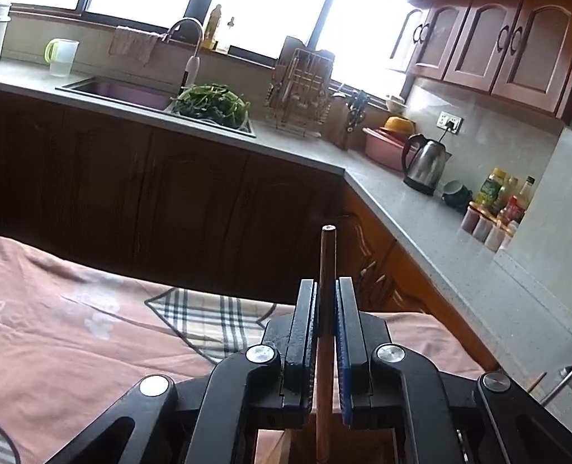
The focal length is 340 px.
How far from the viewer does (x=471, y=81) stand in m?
1.01

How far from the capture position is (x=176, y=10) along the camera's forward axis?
147.6 cm

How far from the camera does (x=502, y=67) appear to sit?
0.86 meters

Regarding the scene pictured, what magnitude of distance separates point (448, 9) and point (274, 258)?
132.4 centimetres

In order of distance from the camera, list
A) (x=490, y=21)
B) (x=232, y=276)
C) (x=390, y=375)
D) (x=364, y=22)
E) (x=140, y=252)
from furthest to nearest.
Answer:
(x=364, y=22) > (x=232, y=276) > (x=140, y=252) > (x=490, y=21) > (x=390, y=375)

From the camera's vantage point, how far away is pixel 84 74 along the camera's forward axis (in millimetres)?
1294

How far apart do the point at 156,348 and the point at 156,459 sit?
1.156 feet

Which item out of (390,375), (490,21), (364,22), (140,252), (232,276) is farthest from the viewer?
(364,22)

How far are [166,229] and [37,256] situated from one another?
863mm

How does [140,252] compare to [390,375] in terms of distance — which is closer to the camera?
[390,375]

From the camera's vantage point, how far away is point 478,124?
1309 mm

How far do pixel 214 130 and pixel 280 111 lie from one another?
0.46m

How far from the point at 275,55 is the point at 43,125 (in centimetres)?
121.8

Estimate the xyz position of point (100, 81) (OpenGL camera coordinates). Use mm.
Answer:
(-854, 643, -1282)

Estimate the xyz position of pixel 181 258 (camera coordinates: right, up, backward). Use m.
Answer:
(-0.416, -0.108, -1.330)

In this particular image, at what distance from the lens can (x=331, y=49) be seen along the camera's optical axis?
67.20 inches

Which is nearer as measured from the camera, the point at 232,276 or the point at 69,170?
the point at 69,170

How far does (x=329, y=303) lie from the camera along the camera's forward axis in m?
0.12

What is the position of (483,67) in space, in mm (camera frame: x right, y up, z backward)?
(680, 565, -953)

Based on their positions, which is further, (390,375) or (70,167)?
(70,167)

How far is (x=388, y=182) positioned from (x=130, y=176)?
978mm

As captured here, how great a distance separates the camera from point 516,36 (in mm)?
796

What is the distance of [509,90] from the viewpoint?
837 millimetres
